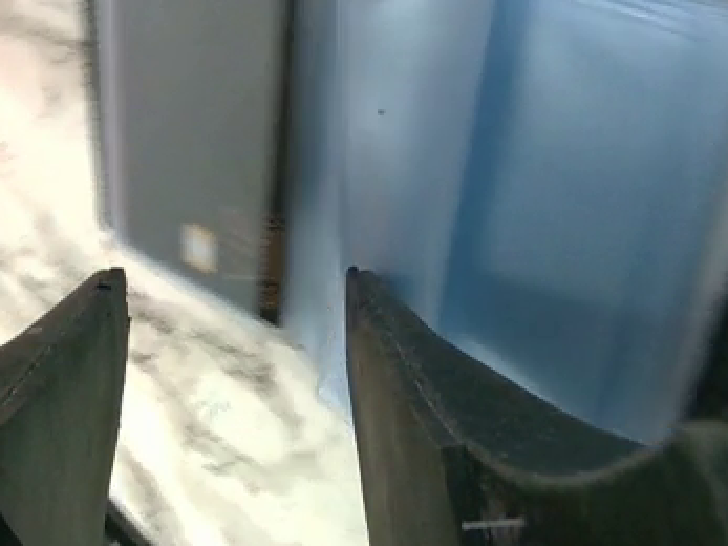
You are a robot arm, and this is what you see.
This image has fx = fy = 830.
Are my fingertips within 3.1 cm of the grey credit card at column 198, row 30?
No.
